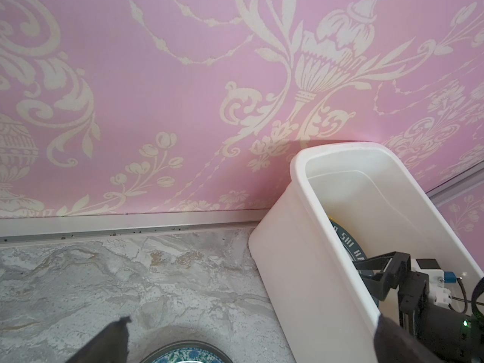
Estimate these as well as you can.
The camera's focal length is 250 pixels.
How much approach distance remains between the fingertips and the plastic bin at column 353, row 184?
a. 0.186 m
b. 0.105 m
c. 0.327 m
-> c
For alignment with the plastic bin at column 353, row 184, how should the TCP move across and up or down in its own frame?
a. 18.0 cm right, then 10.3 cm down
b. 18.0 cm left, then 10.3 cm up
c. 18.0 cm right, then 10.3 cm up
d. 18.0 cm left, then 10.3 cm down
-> a
